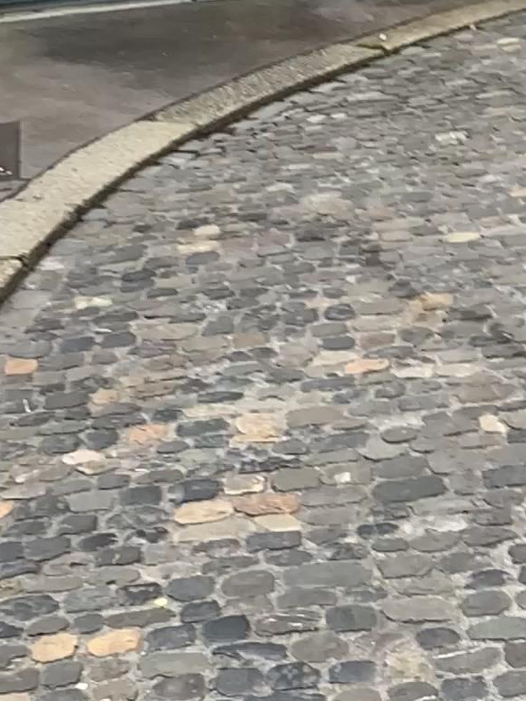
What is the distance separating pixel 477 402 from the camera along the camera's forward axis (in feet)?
11.2

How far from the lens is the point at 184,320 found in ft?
13.4

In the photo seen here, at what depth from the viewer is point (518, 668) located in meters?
2.43

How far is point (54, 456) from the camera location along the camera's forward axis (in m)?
3.36

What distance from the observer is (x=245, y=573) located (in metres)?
2.81

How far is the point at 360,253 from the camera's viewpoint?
4.49 m

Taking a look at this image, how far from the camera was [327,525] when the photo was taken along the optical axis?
2.94 m

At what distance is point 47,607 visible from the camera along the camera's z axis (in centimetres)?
276
